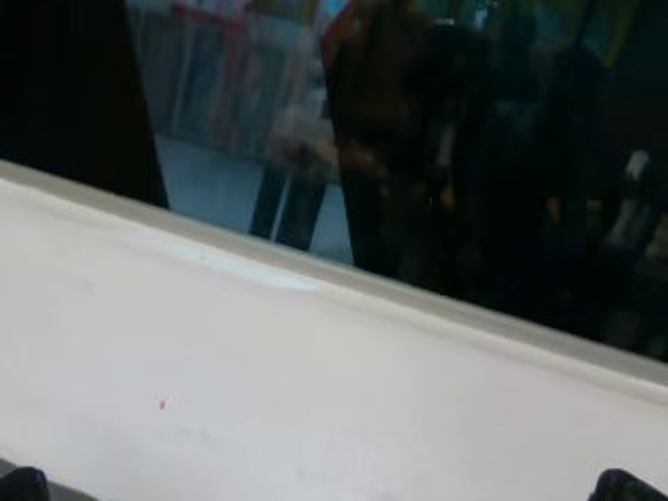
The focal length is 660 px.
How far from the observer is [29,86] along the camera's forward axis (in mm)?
685

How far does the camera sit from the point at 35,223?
0.690 m

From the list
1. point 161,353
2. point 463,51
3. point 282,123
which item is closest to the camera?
point 463,51

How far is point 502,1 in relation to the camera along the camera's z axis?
60.8 cm

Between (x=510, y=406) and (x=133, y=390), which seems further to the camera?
(x=133, y=390)

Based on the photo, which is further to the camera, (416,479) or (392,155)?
(416,479)

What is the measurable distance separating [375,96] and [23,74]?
14.46 inches

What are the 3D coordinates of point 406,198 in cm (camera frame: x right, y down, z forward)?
(7.2, -5.2, 67.2)

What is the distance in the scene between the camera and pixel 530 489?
27.68 inches

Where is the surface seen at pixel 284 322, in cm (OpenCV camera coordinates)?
(-5.3, 7.6, 68.8)

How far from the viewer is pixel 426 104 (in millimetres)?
644

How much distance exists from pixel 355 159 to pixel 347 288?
0.426ft

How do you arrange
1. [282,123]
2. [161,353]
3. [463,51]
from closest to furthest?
1. [463,51]
2. [282,123]
3. [161,353]

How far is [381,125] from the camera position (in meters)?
0.654

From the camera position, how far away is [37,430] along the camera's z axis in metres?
0.772

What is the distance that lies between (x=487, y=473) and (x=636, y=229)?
0.295 meters

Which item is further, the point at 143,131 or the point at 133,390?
the point at 133,390

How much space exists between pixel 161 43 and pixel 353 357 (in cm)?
37.1

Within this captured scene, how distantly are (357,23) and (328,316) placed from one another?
0.941 feet

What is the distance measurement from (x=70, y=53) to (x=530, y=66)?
0.454m

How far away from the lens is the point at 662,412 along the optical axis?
0.659 m

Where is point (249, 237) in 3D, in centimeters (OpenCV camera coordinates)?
(-9.0, -1.4, 70.3)

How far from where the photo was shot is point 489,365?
67.0 cm
